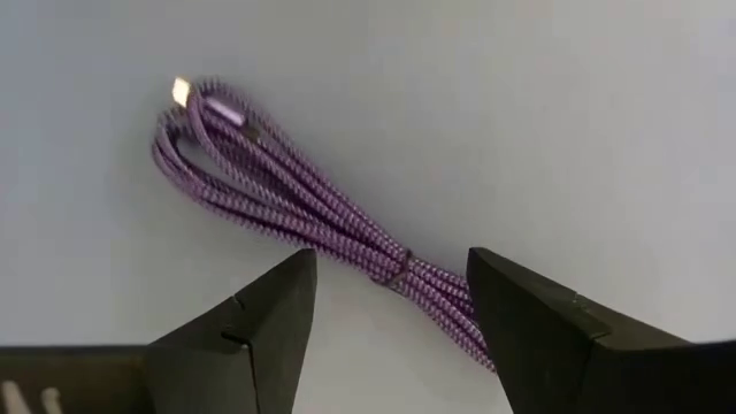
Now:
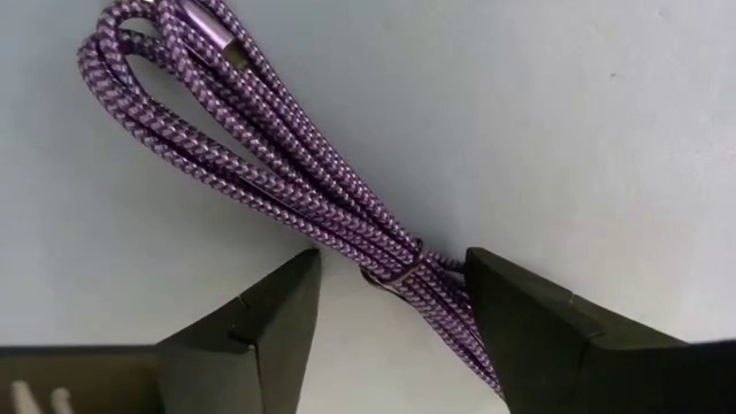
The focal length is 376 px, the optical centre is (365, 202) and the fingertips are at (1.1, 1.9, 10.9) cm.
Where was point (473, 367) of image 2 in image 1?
[471, 355]
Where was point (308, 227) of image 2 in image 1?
[314, 246]
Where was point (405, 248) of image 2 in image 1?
[393, 259]
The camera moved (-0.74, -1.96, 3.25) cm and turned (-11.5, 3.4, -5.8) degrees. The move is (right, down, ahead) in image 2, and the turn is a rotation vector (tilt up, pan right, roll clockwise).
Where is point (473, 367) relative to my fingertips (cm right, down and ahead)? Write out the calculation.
Same point in image 1: (471, 355)
Lens distortion: small
Without the rotation = (471, 355) rotated by (11.5, -3.4, 5.8) degrees = (431, 279)
Disparity in y = 279 - 367 = -88 px
Pixels from centre = 279 - 202 = 77 px
Depth = (focal length * move down - pixels from centre * move ahead) / disparity = (376 * (-1.96) - 77 * 3.25) / (-88) = (-736.96 - 250.25) / (-88) = -987.21 / (-88) = 11.2 cm
Right of the camera = (x - centre x) * depth / focal length = (473 - 365) * 11.2 / 376 = 3.2 cm
Down from the camera = (y - centre y) * depth / focal length = (367 - 202) * 11.2 / 376 = 4.9 cm
From the fingertips = (right, down, depth) - fingertips = (3.2, 4.9, 11.2) - (1.1, 1.9, 10.9) = (2.1, 3.0, 0.3) cm
Between the fingers? no
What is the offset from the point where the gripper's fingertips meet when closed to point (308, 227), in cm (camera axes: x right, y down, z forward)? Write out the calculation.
Same point in image 1: (314, 246)
Lens distortion: small
Without the rotation = (314, 246) rotated by (11.5, -3.4, 5.8) degrees = (291, 164)
Disparity in y = 164 - 227 = -63 px
Pixels from centre = 164 - 202 = -38 px
Depth = (focal length * move down - pixels from centre * move ahead) / disparity = (376 * (-1.96) - (-38) * 3.25) / (-63) = (-736.96 - (-123.5)) / (-63) = -613.46 / (-63) = 9.7 cm
Right of the camera = (x - centre x) * depth / focal length = (308 - 365) * 9.7 / 376 = -1.5 cm
Down from the camera = (y - centre y) * depth / focal length = (227 - 202) * 9.7 / 376 = 0.6 cm
From the fingertips = (right, down, depth) - fingertips = (-1.5, 0.6, 9.7) - (1.1, 1.9, 10.9) = (-2.6, -1.3, -1.2) cm
Between the fingers? maybe
